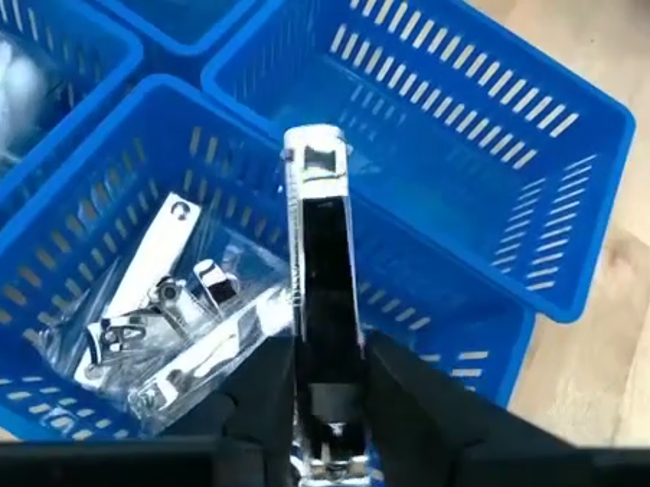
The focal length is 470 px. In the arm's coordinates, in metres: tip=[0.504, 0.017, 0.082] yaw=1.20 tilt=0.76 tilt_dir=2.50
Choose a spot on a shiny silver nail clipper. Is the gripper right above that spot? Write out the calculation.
Shiny silver nail clipper: at (317, 247)
Where the gripper would land: (326, 345)
Gap right in the picture ≈ -0.007 m
Gap up in the picture ≈ 0.016 m
Picture right, in the arm's axes = (cos(yaw), sin(yaw)) = (cos(1.20), sin(1.20)) = (0.362, 0.932)
Picture up, in the arm's axes = (-sin(yaw), cos(yaw)) = (-0.932, 0.362)
Move = gap right × picture right + gap up × picture up = -0.007 × (0.362, 0.932) + 0.016 × (-0.932, 0.362) = (-0.017, -0.001) m
Target = tip + move = (0.504, 0.017) + (-0.017, -0.001) = (0.487, 0.016) m
Length of the move = √((-0.017)² + (-0.001)²) = 0.017 m
Lined up (within 0.02 m)? 0.017 < 0.02, so yes
